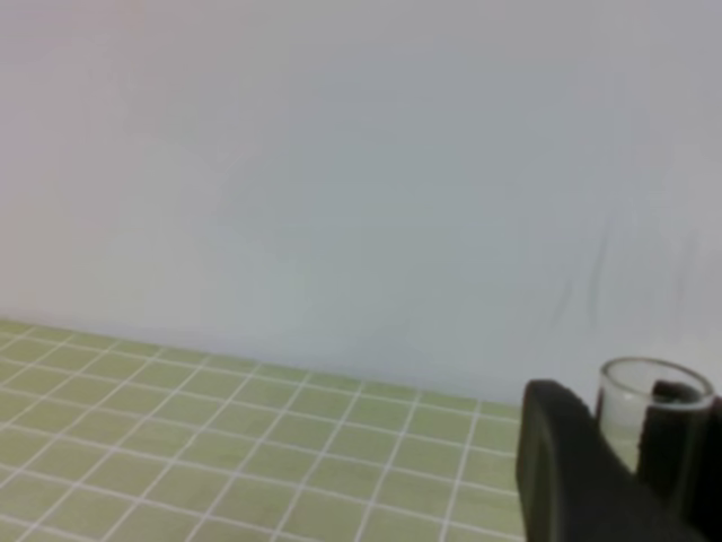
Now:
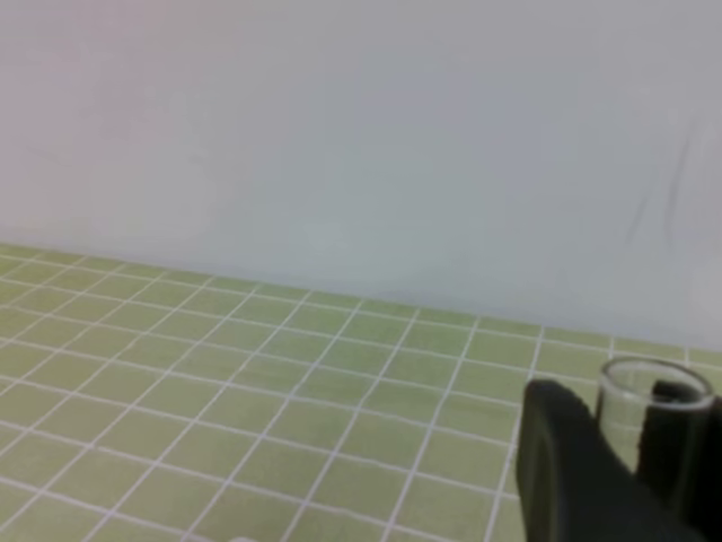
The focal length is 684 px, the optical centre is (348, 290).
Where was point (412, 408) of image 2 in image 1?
[353, 484]
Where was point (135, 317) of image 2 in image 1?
[84, 391]
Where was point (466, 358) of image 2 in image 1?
[407, 433]
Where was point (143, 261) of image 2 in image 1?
[94, 331]
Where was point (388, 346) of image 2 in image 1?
[332, 420]
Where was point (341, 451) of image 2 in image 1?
[283, 530]
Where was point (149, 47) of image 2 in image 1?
[107, 131]
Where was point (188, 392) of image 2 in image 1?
[135, 469]
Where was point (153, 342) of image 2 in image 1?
[101, 417]
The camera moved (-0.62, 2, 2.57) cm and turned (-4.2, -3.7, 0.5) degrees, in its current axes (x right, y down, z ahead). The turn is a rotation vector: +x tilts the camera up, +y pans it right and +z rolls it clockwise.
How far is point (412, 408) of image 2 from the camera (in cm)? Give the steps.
Match in image 1: (353, 484)
Lens distortion: small
With the camera's turn undone = (353, 484) rotated by (4.2, 3.7, -0.5) degrees = (398, 431)
Disparity in y = 431 - 408 = 23 px
Pixels from centre = 431 - 290 = 141 px
Depth = (focal length * move down - pixels from centre * move ahead) / disparity = (684 * 2 - 141 * 2.57) / 23 = (1368 - 362.37) / 23 = 1005.63 / 23 = 43.7 cm
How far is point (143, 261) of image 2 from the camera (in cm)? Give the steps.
Match in image 1: (94, 331)
Lens distortion: small
With the camera's turn undone = (94, 331) rotated by (4.2, 3.7, -0.5) degrees = (144, 282)
Disparity in y = 282 - 261 = 21 px
Pixels from centre = 282 - 290 = -8 px
Depth = (focal length * move down - pixels from centre * move ahead) / disparity = (684 * 2 - (-8) * 2.57) / 21 = (1368 - (-20.56)) / 21 = 1388.56 / 21 = 66.1 cm
